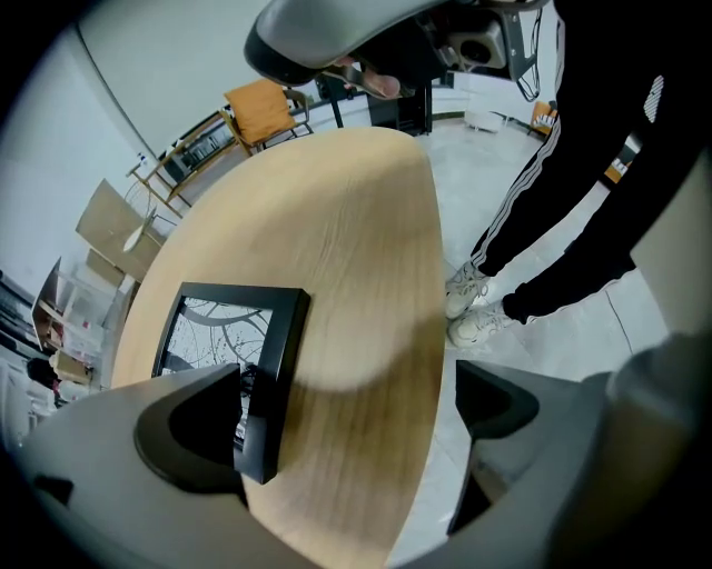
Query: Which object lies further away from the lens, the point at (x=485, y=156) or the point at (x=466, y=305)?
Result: point at (x=485, y=156)
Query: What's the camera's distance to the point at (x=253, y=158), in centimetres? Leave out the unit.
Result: 32.4
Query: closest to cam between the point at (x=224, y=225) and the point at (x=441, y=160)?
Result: point at (x=224, y=225)
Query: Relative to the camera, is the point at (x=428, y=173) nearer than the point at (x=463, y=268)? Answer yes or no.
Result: yes
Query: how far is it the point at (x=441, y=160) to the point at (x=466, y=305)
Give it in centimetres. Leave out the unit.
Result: 98.5
